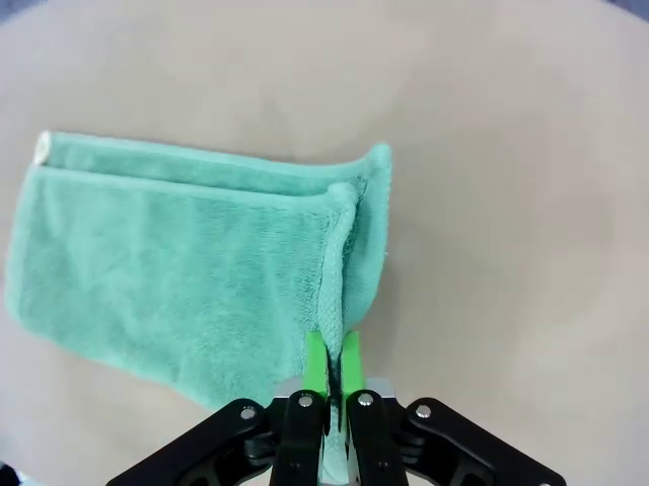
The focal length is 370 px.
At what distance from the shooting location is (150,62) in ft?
0.758

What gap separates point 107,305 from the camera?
232 millimetres

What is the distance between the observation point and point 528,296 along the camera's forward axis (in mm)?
243

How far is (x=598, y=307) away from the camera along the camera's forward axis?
0.241 m

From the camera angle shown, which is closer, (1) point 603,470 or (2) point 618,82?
(2) point 618,82

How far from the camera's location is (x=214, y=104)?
234 millimetres

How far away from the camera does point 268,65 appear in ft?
0.747

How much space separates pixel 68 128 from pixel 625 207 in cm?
46.7

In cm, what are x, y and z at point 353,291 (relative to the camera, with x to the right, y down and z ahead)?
(1.1, 1.7, 14.3)

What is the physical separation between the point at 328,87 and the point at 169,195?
0.125 meters

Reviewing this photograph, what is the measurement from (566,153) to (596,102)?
5.7cm

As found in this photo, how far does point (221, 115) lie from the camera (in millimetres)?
235

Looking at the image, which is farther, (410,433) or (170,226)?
(170,226)

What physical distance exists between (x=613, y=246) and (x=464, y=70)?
0.184m

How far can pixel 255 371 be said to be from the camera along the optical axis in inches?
8.82

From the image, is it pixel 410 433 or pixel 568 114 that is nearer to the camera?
pixel 410 433

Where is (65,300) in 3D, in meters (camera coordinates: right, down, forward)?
(-0.204, 0.040, 0.234)

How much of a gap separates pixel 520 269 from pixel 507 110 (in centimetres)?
11.5

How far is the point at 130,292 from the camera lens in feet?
0.749

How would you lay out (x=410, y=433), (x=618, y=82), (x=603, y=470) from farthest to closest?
1. (x=603, y=470)
2. (x=618, y=82)
3. (x=410, y=433)

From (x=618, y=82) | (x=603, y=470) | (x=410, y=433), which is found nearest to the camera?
(x=410, y=433)

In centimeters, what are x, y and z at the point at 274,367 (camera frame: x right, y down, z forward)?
(-3.2, 7.4, 22.0)
